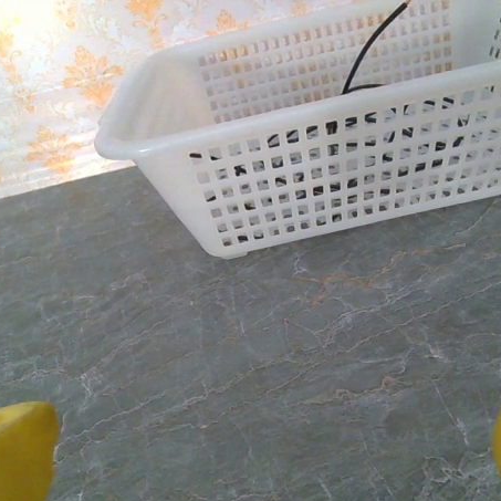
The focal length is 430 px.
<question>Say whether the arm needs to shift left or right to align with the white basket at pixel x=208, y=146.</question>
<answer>left</answer>
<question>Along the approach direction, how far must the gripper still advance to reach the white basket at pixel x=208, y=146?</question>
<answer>roughly 0.149 metres</answer>
